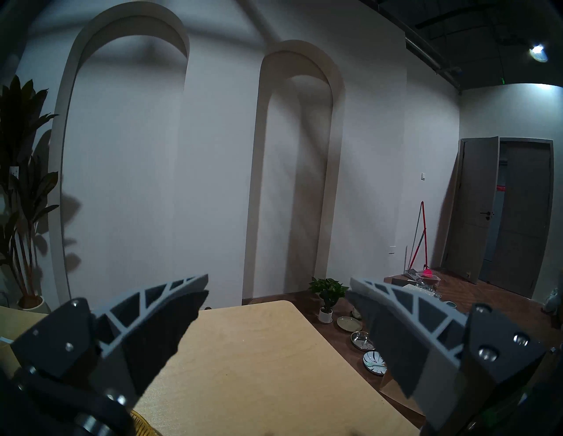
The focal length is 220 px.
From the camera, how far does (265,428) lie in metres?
0.19

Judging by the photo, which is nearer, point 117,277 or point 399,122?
point 117,277

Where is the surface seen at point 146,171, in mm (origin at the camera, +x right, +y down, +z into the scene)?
(-918, -325, 1409)

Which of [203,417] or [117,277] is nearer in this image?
[203,417]

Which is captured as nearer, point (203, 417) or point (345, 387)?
point (203, 417)

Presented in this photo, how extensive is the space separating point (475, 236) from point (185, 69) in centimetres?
407.4

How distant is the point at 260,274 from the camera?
1921 mm

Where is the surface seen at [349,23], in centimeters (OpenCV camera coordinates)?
(66.4, -182.6, 169.0)

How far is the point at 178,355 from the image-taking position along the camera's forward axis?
28.3 cm

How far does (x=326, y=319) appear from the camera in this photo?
5.298 feet

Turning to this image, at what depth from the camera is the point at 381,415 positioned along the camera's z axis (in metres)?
0.21

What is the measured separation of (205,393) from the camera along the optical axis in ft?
0.75

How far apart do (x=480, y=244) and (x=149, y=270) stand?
4.06 m

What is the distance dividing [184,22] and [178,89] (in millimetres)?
464

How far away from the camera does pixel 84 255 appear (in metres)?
1.31

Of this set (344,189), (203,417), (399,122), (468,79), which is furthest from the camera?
(468,79)

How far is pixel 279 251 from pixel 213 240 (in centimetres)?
67.6

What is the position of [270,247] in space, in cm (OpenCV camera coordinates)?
(-7.1, 25.9, 192.1)

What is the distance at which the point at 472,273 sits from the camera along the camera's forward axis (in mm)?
2723

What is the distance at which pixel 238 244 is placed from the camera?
1.58 m

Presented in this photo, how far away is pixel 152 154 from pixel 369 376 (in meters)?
1.98

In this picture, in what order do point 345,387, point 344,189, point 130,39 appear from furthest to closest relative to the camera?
point 344,189 → point 130,39 → point 345,387

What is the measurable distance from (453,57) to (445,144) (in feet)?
4.95
